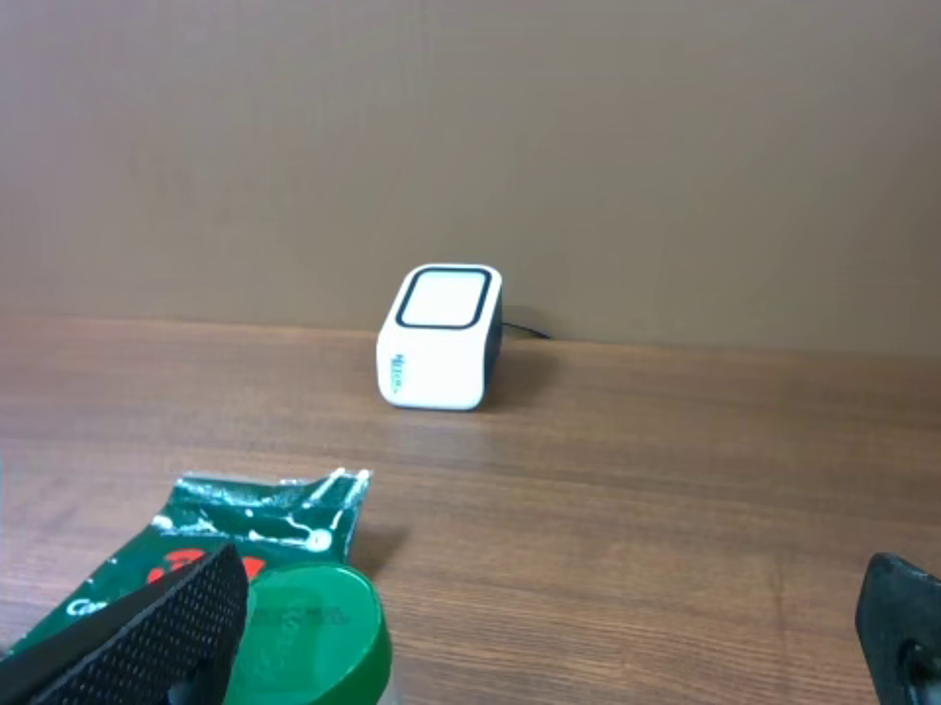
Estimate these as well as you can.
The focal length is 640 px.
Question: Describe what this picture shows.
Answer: A brown wood-grain table holds a white box-shaped device near the back, with a shiny green packet and a round green-topped object at the front left, between dark gripper fingers.

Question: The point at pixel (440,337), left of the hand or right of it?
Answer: left

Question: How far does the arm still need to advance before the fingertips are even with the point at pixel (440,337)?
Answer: 15.7 inches

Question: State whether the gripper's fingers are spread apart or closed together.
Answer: The fingers are spread wide apart.

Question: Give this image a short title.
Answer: Tabletop with packet and white device

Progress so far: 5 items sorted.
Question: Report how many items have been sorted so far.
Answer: 5 items have been sorted so far.

